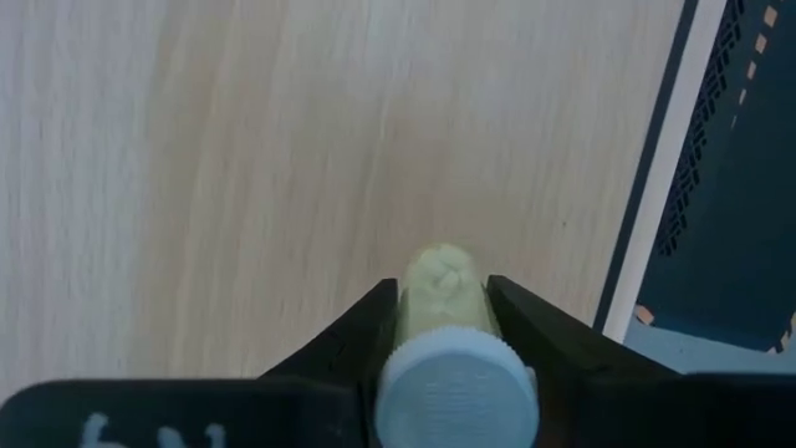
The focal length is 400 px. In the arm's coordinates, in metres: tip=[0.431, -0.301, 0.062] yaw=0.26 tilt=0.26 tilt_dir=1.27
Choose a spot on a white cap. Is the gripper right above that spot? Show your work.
White cap: at (457, 402)
Where the gripper would land: (442, 294)
Offset right in the picture ≈ -0.009 m (measured in the arm's xy plane; from this camera angle, the point appears right of the landing spot)
Offset up in the picture ≈ -0.002 m
Picture right, in the arm's axes = (cos(yaw), sin(yaw)) = (cos(0.26), sin(0.26)) = (0.966, 0.257)
Picture up, in the arm's axes = (-sin(yaw), cos(yaw)) = (-0.257, 0.966)
Move = offset right × picture right + offset up × picture up = -0.009 × (0.966, 0.257) + (-0.002) × (-0.257, 0.966) = (-0.008, -0.004) m
New position = tip + move = (0.431, -0.301) + (-0.008, -0.004) = (0.423, -0.305) m
Length of the move = √((-0.008)² + (-0.004)²) = 0.009 m
Lined up (within 0.02 m)? 0.009 < 0.02, so yes
